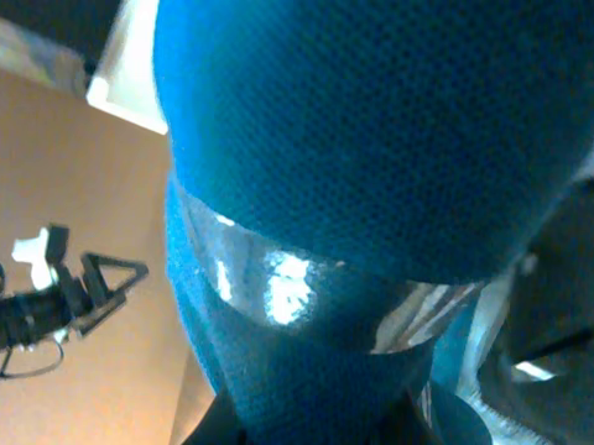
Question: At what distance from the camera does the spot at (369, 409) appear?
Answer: Close to 56 millimetres.

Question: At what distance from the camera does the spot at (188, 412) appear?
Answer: Close to 914 millimetres.

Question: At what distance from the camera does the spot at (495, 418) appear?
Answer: Close to 350 millimetres.

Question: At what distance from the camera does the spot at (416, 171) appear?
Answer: Close to 46 millimetres.

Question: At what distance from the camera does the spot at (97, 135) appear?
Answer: Close to 954 millimetres.

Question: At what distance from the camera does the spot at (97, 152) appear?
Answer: Close to 949 millimetres.

